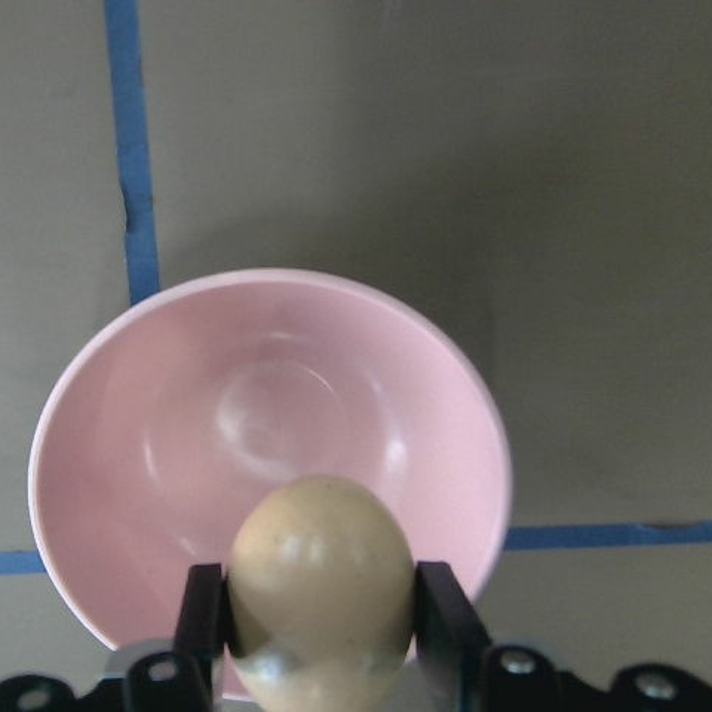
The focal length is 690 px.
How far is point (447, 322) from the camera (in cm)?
23.5
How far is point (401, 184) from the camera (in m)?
0.22
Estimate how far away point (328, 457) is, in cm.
24.2
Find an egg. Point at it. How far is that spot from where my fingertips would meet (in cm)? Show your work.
Where the fingertips would meet: pixel (316, 604), depth: about 16.0 cm
Egg: pixel (321, 567), depth: about 14.0 cm
Forward = object depth - fingertip depth = 14.0 - 16.0 = -2.0 cm
Right of the fingertips: about -0.1 cm
Down from the fingertips: about -1.5 cm
Straight-line distance = sqrt(forward^2 + right^2 + down^2) = sqrt((-2.0)^2 + (-0.1)^2 + (-1.5)^2) = 2.5 cm
